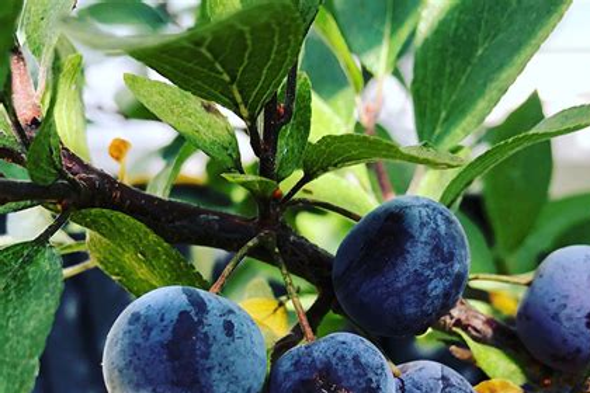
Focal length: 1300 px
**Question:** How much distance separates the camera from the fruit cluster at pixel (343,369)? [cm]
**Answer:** about 19.1 cm

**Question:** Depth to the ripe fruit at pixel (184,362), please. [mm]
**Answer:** about 184 mm

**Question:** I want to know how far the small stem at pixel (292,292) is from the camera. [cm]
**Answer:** about 20.1 cm

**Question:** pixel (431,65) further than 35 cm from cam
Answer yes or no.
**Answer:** no

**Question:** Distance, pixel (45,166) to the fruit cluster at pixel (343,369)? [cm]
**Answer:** about 5.1 cm

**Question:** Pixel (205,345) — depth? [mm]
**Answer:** about 185 mm

